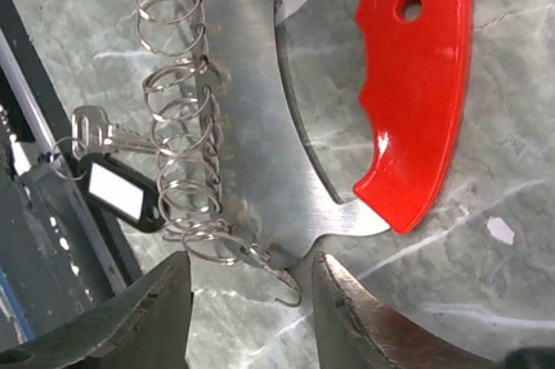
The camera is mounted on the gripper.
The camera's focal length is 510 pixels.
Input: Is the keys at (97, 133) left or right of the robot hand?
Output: left
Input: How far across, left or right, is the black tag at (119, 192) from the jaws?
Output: left: 5.5 cm
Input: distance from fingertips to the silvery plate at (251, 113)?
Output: 5.1 cm
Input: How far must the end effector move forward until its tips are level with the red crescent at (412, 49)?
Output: 3.3 cm
